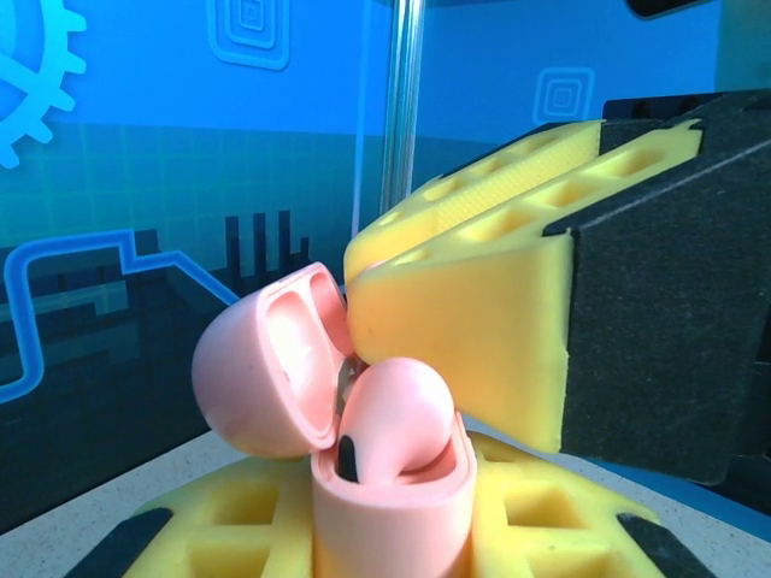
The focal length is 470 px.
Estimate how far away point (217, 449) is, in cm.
61.6
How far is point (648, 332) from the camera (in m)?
0.065
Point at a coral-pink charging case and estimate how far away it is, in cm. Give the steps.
Position in the image: (269, 358)
Edge pixels: (244, 298), (320, 449)
Apparent span = √((320 − 244)² + (449 − 298)²) = 169 px
Physical span ≈ 2.3 cm
Distance = focal length × physical span / apparent span = 470 × 2.3 / 169 = 6.4 cm
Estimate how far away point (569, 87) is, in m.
0.620
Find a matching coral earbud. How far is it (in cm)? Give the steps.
Position in the image: (398, 418)
Edge pixels: (340, 421), (452, 421)
Apparent span = 452 − 340 = 112 px
Physical span ≈ 1.5 cm
Distance = focal length × physical span / apparent span = 470 × 1.5 / 112 = 6.3 cm
